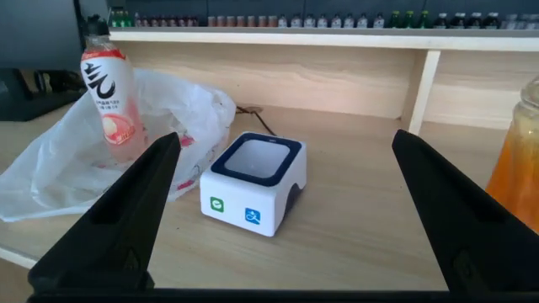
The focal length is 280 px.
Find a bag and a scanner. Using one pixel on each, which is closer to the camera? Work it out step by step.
Bag: pixel (50, 182), depth ≈ 37.5 cm
Scanner: pixel (252, 183), depth ≈ 29.9 cm
Comparison: 29.9 < 37.5
Closer to the camera: scanner
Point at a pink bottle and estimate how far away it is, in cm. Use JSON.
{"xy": [109, 100], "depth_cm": 40.7}
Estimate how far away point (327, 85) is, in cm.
61.1
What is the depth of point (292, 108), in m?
0.656
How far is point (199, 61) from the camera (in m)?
0.691
